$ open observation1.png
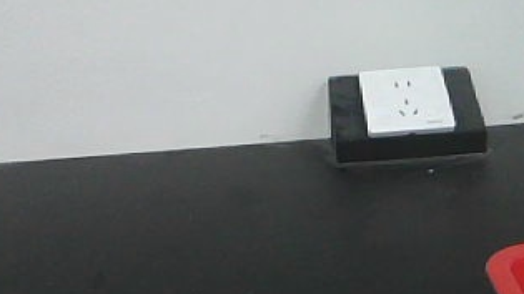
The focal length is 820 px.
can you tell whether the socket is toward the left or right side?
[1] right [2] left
1
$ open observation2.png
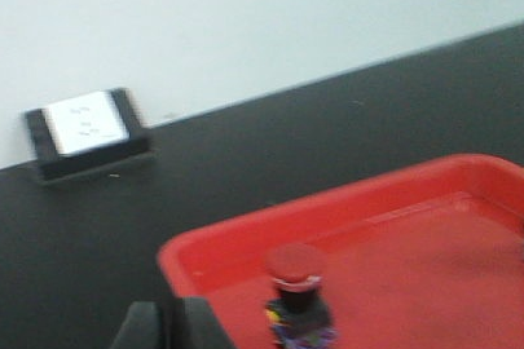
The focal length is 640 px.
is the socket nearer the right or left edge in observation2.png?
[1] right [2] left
2
